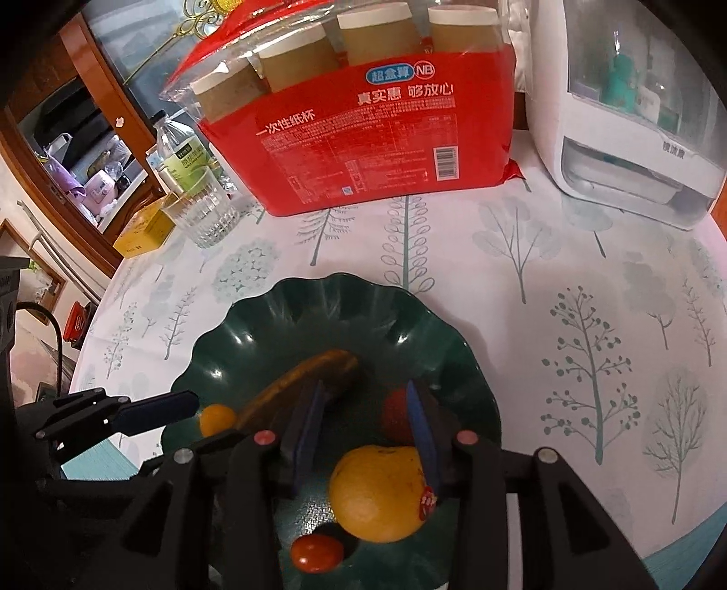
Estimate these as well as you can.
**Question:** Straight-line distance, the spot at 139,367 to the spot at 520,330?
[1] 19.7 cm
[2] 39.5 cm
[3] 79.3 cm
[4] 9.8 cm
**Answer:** [2] 39.5 cm

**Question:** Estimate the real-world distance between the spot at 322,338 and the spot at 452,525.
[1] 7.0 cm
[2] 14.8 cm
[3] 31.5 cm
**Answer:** [2] 14.8 cm

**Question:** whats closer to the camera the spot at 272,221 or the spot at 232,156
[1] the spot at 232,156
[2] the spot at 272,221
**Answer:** [1] the spot at 232,156

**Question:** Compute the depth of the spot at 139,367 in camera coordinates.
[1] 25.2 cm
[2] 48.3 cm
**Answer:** [1] 25.2 cm

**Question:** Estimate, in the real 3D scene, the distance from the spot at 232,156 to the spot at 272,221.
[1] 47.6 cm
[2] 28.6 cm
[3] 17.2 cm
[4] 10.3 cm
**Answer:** [4] 10.3 cm

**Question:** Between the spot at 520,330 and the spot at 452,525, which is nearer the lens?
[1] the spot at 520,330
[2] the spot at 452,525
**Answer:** [2] the spot at 452,525

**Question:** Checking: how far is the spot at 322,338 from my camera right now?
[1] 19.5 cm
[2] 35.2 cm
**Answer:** [1] 19.5 cm

